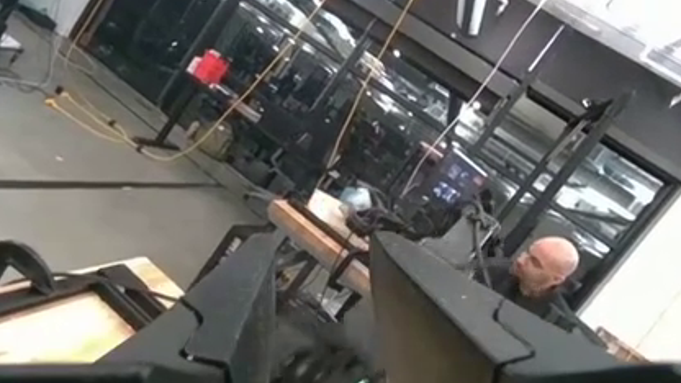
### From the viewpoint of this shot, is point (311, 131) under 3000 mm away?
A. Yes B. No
B. No

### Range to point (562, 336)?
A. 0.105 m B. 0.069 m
B. 0.069 m

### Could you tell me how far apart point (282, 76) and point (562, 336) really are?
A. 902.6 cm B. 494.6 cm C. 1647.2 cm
B. 494.6 cm

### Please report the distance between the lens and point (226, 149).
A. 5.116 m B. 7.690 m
A. 5.116 m

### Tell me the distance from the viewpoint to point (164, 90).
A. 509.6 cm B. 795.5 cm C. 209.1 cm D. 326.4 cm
A. 509.6 cm

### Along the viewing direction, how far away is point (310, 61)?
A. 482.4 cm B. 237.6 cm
A. 482.4 cm

